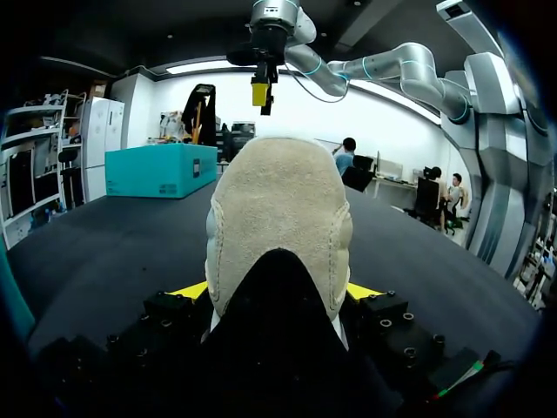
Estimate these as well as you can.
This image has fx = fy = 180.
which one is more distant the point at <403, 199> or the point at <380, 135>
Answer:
The point at <403, 199>.
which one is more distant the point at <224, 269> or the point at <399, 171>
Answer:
The point at <399, 171>.
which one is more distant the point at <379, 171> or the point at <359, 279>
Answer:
The point at <379, 171>.
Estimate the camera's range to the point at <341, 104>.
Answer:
280 centimetres.
